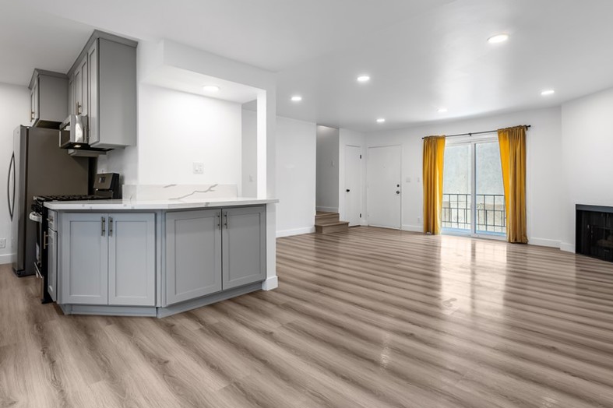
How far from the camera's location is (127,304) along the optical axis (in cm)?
281

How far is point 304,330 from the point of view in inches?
106

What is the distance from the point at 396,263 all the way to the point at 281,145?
11.6 feet

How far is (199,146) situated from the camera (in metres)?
3.77

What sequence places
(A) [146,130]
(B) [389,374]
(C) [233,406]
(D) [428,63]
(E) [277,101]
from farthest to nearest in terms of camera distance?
(E) [277,101] > (D) [428,63] > (A) [146,130] > (B) [389,374] > (C) [233,406]

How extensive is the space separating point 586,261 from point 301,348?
521 centimetres

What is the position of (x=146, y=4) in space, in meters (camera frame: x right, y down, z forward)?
(-1.13, -1.41, 2.21)

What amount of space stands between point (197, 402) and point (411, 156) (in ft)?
25.3

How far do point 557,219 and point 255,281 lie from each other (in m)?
5.97

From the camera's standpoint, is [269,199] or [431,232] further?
[431,232]

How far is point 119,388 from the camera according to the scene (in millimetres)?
1865

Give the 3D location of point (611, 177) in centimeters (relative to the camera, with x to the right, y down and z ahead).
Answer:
(454, -43, 528)

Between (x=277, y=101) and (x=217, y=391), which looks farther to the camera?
(x=277, y=101)

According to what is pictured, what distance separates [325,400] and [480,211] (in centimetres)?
701

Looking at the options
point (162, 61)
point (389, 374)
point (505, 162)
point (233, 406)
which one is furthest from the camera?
point (505, 162)

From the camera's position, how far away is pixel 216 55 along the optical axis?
10.3 feet

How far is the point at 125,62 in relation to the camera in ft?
10.5

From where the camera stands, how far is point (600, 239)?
18.1 ft

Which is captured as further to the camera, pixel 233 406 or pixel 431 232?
pixel 431 232

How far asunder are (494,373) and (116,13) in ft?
11.6

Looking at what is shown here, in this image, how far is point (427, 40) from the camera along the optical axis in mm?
3296

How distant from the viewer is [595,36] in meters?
3.31

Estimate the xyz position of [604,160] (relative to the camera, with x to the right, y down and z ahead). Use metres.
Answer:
(4.54, -0.69, 5.39)
